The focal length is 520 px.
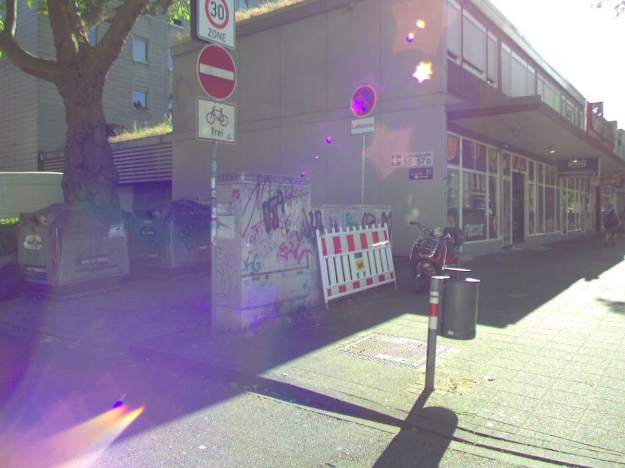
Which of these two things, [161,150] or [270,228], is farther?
[161,150]

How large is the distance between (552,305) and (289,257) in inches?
154

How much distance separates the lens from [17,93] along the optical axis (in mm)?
24904

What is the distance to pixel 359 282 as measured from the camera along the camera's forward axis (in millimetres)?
8000

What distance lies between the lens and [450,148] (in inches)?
518

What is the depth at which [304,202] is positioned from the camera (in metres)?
6.96

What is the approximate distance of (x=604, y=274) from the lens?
1128cm

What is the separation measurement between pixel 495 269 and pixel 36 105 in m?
22.1

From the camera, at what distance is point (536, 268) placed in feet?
39.5

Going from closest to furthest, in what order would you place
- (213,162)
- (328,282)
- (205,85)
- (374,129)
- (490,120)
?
(205,85)
(328,282)
(374,129)
(490,120)
(213,162)

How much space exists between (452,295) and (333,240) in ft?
7.39

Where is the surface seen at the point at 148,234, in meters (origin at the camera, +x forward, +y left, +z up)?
(10.78, 3.48, 0.00)

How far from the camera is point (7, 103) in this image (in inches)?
1007

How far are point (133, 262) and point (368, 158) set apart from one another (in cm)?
649

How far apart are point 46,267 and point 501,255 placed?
12.1 m

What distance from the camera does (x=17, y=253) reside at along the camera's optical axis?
9102 millimetres

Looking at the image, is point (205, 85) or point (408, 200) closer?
point (205, 85)

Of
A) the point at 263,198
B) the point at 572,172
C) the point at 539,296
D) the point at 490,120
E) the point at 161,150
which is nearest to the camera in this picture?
the point at 263,198

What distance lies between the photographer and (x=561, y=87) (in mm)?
23892

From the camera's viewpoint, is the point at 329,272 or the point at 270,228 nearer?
the point at 270,228

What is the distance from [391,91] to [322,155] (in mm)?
2529

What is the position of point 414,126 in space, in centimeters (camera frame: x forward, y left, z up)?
(1300, -250, 259)

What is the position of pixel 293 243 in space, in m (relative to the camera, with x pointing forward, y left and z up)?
(6.80, 0.26, -0.12)
